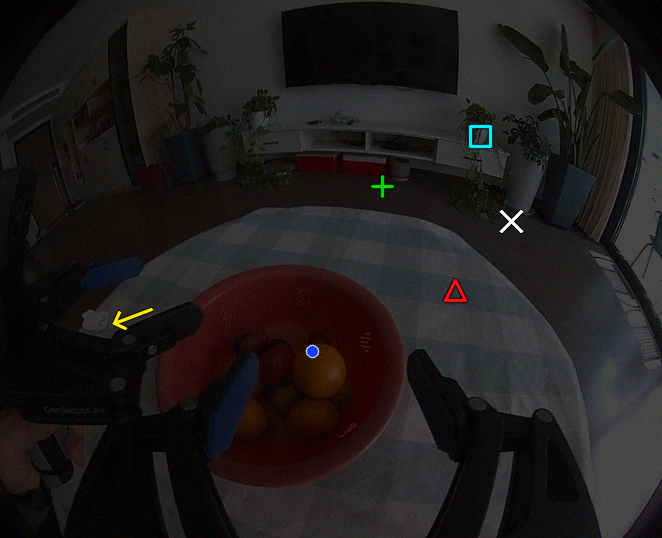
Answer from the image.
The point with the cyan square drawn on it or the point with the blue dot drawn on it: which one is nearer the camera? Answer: point with the blue dot drawn on it
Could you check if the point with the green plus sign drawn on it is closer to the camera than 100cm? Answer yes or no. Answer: no
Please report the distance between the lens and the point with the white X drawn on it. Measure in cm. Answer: 139.9
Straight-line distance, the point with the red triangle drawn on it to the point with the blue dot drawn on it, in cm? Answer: 21.2
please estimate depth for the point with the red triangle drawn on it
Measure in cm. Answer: 29.4
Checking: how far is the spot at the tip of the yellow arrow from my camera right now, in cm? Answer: 25.9
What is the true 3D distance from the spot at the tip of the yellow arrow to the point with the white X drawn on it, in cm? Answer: 200.0
